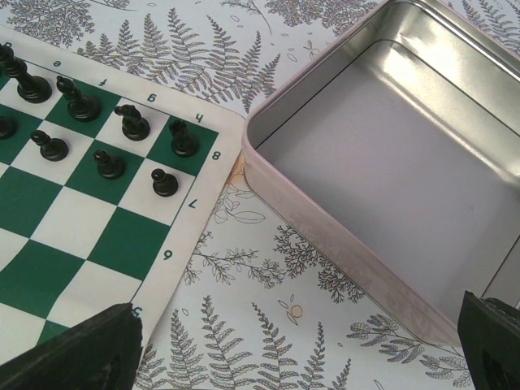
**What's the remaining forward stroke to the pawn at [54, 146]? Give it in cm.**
13.9

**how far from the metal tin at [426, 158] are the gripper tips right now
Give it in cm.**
20.5

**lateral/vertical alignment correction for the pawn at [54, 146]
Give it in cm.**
16.5 to the left / 0.6 up

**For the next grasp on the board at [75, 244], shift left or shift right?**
left

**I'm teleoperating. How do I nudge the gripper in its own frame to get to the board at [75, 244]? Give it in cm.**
14.3 to the left / 4.4 down / 10.3 forward

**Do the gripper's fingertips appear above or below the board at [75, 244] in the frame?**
below

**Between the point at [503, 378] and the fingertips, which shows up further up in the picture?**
the fingertips

